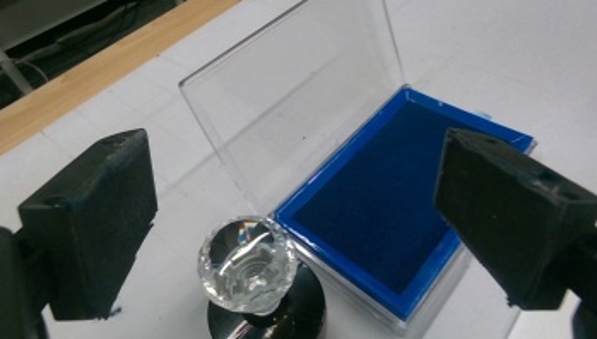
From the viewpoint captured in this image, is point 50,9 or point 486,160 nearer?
point 486,160

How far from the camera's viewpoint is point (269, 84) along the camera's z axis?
191mm

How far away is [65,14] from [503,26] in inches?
63.26

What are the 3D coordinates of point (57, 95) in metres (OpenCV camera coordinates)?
(-0.234, -0.072, 0.347)

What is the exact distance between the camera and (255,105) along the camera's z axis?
0.622 ft

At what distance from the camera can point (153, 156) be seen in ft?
0.843

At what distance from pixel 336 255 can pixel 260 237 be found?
6.6 centimetres

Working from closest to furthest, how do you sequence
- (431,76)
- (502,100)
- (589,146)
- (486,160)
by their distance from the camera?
(486,160), (589,146), (502,100), (431,76)

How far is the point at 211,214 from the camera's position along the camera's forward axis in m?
0.221

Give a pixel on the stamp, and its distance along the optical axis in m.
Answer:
[257,298], 0.123 m

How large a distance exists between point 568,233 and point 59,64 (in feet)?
6.393

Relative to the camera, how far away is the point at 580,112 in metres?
0.248

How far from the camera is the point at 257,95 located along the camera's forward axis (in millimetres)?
188

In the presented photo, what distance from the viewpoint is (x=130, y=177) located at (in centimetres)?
8.5

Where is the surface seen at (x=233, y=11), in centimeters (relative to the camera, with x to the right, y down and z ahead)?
(-6.7, -16.3, 38.1)

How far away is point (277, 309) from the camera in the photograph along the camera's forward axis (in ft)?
0.498

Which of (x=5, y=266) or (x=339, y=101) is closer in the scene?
(x=5, y=266)

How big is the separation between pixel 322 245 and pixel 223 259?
7.4cm
